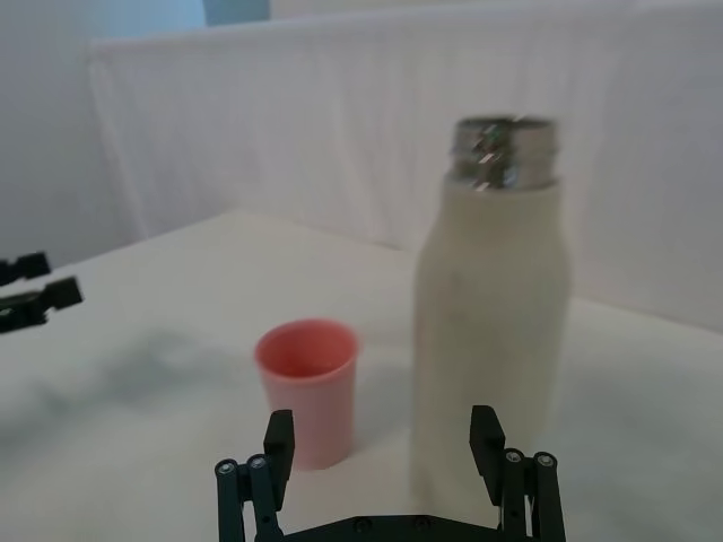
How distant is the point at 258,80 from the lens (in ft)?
2.150

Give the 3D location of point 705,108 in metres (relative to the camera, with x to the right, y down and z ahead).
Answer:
(0.282, -0.140, 0.365)

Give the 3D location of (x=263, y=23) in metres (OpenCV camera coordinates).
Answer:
(-0.140, -0.353, 0.610)

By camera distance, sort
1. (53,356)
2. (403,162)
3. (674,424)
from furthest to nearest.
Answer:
(403,162) > (53,356) > (674,424)

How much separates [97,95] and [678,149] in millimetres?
1053

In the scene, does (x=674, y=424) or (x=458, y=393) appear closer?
(x=458, y=393)

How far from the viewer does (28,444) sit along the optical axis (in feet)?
1.077

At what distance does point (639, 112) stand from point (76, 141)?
3.409ft

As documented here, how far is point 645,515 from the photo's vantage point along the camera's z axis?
0.858ft

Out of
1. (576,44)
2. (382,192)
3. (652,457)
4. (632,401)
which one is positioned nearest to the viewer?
(652,457)

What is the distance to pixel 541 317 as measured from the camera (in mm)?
182

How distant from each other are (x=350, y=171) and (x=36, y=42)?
2.362 feet

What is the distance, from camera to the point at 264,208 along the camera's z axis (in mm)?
766

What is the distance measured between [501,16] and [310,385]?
1.306 feet

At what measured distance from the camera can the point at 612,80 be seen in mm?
395

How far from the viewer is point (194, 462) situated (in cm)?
30.7

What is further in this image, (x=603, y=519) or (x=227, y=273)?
(x=227, y=273)

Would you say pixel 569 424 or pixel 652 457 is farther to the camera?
pixel 569 424

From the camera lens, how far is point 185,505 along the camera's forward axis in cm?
27.7

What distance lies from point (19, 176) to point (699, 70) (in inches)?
43.80

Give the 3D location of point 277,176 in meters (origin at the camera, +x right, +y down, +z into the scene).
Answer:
(-0.141, -0.163, 0.715)

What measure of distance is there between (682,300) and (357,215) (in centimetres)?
40.5

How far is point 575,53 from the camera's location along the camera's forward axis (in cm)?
40.4
